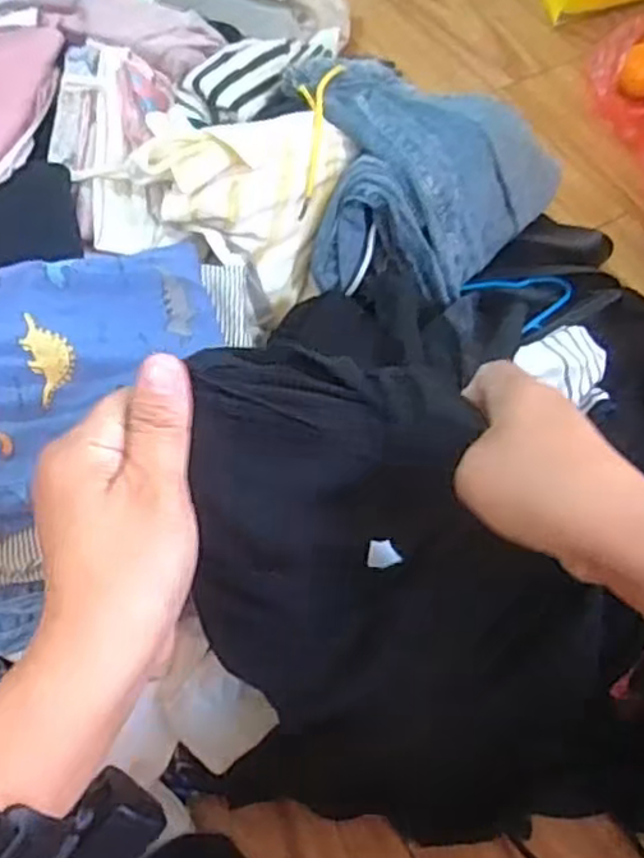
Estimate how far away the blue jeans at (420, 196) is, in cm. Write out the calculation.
Edges: (332, 193), (556, 193)
Actual size ≈ 20.8 cm
Apparent size = 556 - 332 = 224 px
Focal length ≈ 800 px
Distance from the camera = focal length × actual size / apparent size = 800 × 20.8 / 224 = 74.3 cm
